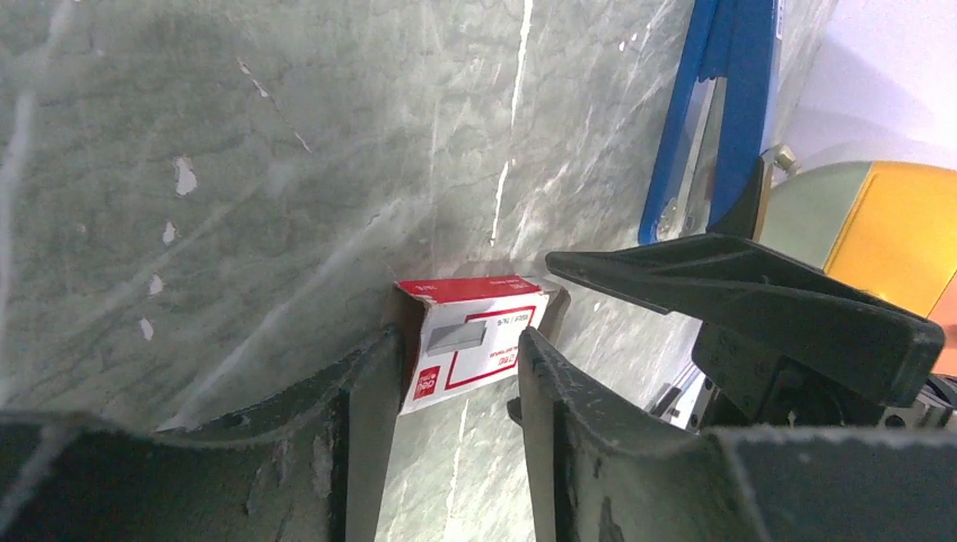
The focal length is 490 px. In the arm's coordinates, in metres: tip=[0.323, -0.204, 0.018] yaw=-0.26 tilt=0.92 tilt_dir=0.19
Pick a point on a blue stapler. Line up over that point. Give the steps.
Blue stapler: at (722, 113)
Spot straight below the gripper: (453, 328)
Error right in the picture ≈ 0.193 m
Error up in the picture ≈ 0.036 m
Picture right, in the arm's axes = (cos(yaw), sin(yaw)) = (cos(-0.26), sin(-0.26)) = (0.966, -0.257)
Picture up, in the arm's axes = (-sin(yaw), cos(yaw)) = (0.257, 0.966)
Move = error right × picture right + error up × picture up = 0.193 × (0.966, -0.257) + 0.036 × (0.257, 0.966) = (0.196, -0.015) m
Target = tip + move = (0.323, -0.204) + (0.196, -0.015) = (0.519, -0.219) m
Length of the move = √(0.196² + (-0.015)²) = 0.197 m
Lined up before the move (within 0.02 m)? 0.197 ≥ 0.02, so no
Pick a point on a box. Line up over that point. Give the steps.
Box: at (474, 339)
Spot straight below the gripper: (453, 328)
Error right in the picture ≈ 0.010 m
Error up in the picture ≈ -0.010 m
Picture right, in the arm's axes = (cos(yaw), sin(yaw)) = (cos(-0.26), sin(-0.26)) = (0.966, -0.257)
Picture up, in the arm's axes = (-sin(yaw), cos(yaw)) = (0.257, 0.966)
Move = error right × picture right + error up × picture up = 0.010 × (0.966, -0.257) + (-0.010) × (0.257, 0.966) = (0.007, -0.012) m
Target = tip + move = (0.323, -0.204) + (0.007, -0.012) = (0.330, -0.216) m
Length of the move = √(0.007² + (-0.012)²) = 0.014 m
Lined up before the move (within 0.02 m)? 0.014 < 0.02, so yes
